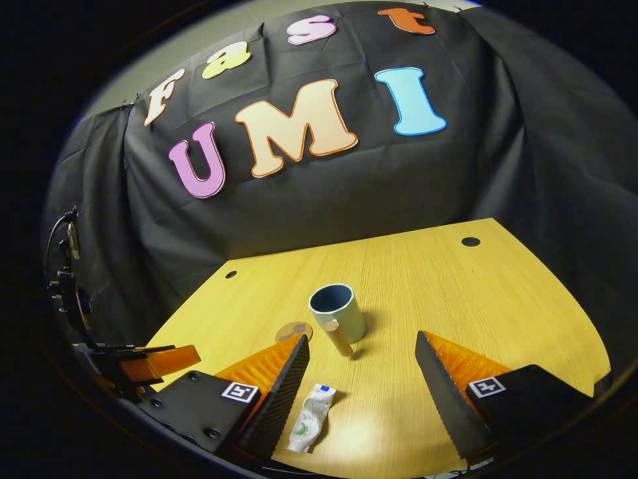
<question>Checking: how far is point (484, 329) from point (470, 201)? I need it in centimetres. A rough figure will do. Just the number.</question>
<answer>53</answer>
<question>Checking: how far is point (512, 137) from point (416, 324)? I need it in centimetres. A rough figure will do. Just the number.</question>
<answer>75</answer>
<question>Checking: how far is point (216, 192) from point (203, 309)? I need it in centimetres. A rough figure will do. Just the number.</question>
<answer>46</answer>
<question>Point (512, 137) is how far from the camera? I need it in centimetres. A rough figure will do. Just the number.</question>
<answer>41</answer>
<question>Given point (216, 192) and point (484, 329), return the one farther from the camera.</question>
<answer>point (216, 192)</answer>
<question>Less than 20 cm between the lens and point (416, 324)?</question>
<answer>no</answer>
